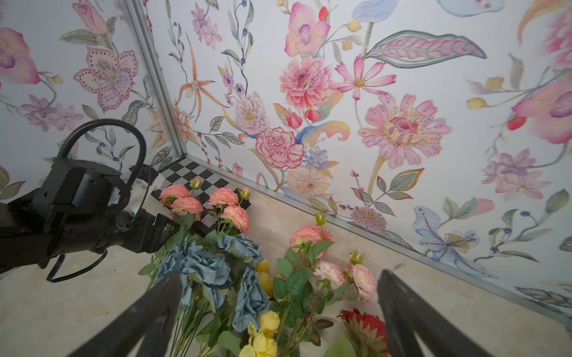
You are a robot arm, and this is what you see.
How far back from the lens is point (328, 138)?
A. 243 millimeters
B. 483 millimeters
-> B
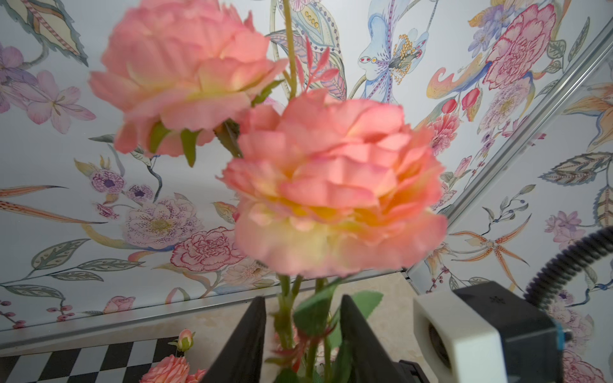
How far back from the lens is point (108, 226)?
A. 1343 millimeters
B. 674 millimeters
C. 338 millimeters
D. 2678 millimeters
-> C
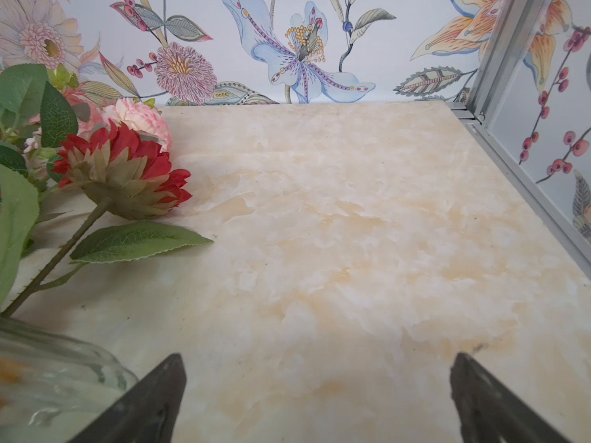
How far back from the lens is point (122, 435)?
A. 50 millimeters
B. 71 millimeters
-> B
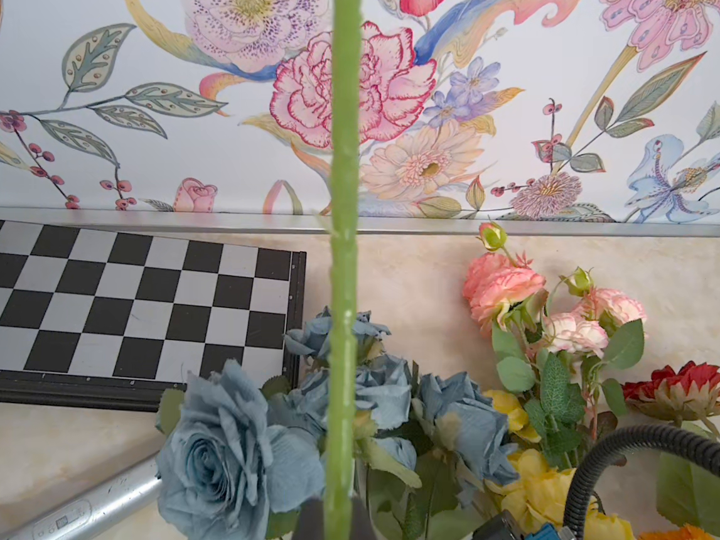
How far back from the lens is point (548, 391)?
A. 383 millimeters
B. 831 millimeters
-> A
